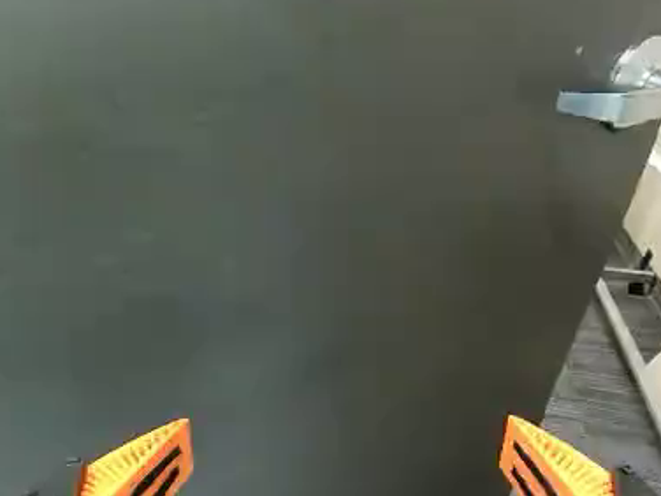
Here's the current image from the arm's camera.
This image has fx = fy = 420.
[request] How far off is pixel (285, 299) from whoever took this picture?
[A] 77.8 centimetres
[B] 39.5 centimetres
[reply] B
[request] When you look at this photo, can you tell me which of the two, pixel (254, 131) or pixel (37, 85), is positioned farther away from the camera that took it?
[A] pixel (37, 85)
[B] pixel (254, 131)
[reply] B
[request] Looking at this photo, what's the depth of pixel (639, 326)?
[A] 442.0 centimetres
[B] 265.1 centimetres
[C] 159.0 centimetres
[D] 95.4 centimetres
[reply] C
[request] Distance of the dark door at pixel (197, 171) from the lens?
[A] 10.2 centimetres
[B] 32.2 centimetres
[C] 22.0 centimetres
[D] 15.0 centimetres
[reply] B
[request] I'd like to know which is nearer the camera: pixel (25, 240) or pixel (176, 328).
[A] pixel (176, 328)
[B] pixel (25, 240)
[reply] B
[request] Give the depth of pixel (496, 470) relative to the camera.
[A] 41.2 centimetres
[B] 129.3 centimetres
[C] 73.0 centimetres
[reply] C
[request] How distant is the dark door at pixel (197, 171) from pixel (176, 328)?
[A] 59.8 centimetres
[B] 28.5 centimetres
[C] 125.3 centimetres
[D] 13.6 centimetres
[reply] D
